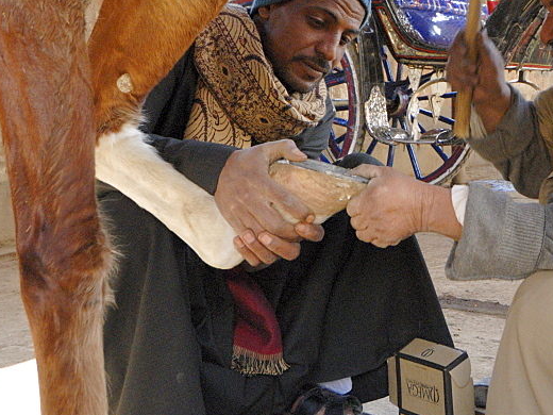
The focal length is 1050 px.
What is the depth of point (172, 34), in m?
1.535
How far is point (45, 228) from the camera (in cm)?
125.8
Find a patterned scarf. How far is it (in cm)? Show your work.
Pixel: (246, 122)
Edges: (233, 4), (258, 371)
Apparent size = √((258 - 233)² + (371 - 4)²) = 368 px
Real size ≈ 63.1 cm
Distance = focal length × real size / apparent size = 1050 × 63.1 / 368 = 180.0 cm
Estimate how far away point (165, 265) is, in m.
1.649
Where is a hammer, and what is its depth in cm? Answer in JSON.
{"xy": [471, 20], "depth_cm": 171.3}
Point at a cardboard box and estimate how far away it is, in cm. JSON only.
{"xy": [435, 398], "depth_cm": 167.8}
